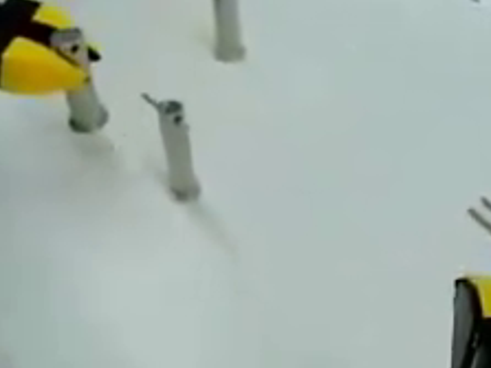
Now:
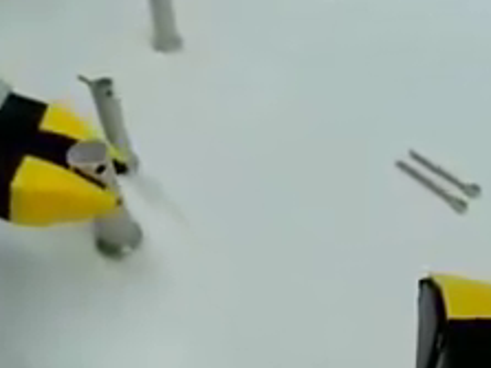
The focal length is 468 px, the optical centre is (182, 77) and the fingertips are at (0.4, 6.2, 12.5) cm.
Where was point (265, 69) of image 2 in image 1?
[332, 91]
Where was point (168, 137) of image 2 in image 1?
[226, 153]
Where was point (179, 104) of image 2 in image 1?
[239, 117]
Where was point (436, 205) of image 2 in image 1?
out of view
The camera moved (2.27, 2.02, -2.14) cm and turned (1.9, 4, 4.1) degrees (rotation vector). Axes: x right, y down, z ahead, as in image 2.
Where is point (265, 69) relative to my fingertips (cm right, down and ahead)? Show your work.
Match in image 1: (332, 91)
Lens distortion: too large to triangulate
Depth by eye ≈ 35.9 cm
Right of the camera = (x − centre x) × depth ÷ focal length = (265 − 182) × 35.9 ÷ 468 = 6.4 cm
Down from the camera = (y − centre y) × depth ÷ focal length = (69 − 77) × 35.9 ÷ 468 = -0.6 cm
From the fingertips = (right, down, depth) − fingertips = (6.4, -0.6, 35.9) − (0.4, 6.2, 12.5) = (6.0, -6.8, 23.4) cm
Between the fingers? no
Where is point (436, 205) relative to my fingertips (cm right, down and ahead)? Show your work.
Match in image 1: out of view, so can't triangulate
Depth by eye ≈ 22.0 cm
Right of the camera ≈ 13.8 cm
Down from the camera ≈ 7.0 cm
From the fingertips = (right, down, depth) − fingertips = (13.8, 7.0, 22.0) − (0.4, 6.2, 12.5) = (13.4, 0.8, 9.5) cm
Between the fingers? no
